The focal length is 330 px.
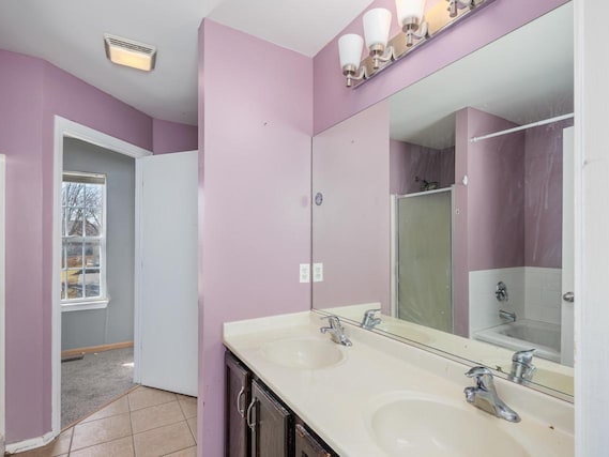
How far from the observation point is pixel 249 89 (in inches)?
71.0

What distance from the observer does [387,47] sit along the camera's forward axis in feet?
4.64

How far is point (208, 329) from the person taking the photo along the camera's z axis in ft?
5.49

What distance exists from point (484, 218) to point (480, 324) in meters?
0.38

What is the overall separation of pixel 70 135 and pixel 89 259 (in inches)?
73.1

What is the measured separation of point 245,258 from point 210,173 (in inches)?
18.9

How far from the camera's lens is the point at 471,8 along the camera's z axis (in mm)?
1081

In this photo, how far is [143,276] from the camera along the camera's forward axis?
9.12 feet

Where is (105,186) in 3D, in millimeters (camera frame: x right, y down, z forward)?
(-2228, -469, 3738)

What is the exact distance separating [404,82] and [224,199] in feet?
3.38

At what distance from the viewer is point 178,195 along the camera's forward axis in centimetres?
268

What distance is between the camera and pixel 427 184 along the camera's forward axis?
4.57ft

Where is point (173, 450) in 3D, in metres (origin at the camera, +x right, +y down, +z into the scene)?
(-0.80, 1.36, 2.03)

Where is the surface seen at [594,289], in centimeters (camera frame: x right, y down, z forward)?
(30, 6, 33)

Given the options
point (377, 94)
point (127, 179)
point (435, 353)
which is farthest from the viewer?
point (127, 179)

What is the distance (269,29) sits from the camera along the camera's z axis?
5.79 ft

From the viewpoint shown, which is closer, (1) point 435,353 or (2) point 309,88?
(1) point 435,353

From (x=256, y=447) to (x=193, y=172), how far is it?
1.99m

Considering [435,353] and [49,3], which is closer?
[435,353]

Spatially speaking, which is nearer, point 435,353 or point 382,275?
point 435,353

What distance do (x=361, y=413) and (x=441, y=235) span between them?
0.76 metres

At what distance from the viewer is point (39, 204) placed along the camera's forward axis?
210 centimetres

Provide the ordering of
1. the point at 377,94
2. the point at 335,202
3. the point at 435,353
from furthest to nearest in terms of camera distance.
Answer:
the point at 335,202
the point at 377,94
the point at 435,353
